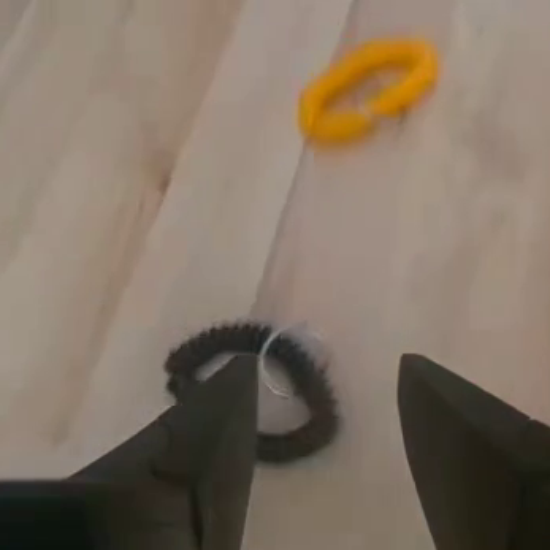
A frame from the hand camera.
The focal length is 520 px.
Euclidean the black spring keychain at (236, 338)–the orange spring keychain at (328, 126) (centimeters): 9
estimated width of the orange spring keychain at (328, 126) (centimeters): 3
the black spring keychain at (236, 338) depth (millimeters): 177
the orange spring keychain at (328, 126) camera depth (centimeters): 20
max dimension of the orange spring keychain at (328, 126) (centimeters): 6
